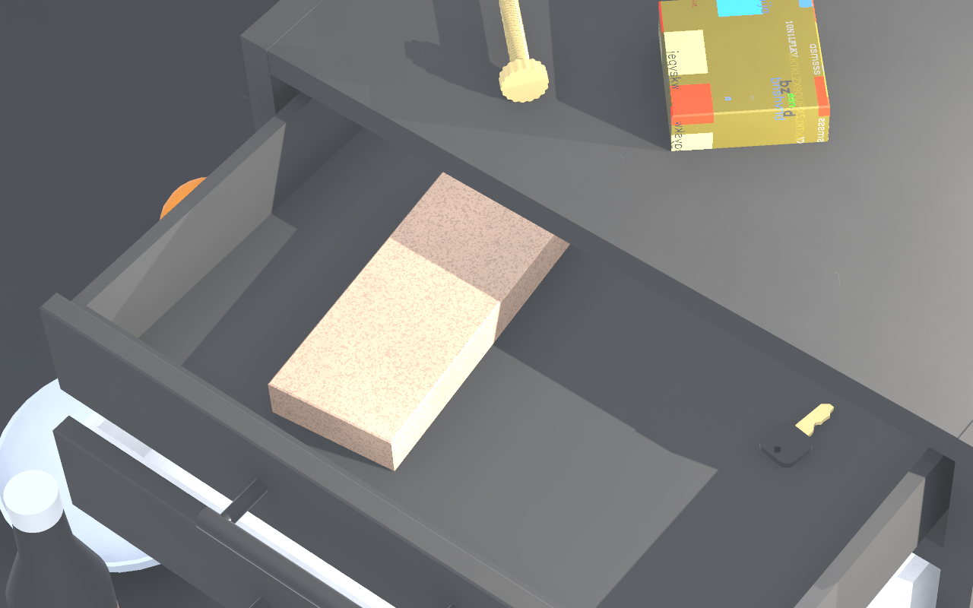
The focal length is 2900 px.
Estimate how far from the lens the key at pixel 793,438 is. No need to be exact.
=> 1.4 m
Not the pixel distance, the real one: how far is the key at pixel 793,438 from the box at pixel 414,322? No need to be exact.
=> 0.2 m
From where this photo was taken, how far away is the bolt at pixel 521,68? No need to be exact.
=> 1.4 m
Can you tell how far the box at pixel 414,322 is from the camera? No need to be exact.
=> 1.4 m
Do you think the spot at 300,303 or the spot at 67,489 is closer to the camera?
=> The spot at 300,303
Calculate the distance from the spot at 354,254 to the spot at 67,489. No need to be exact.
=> 0.4 m
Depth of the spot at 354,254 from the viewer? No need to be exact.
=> 1.5 m
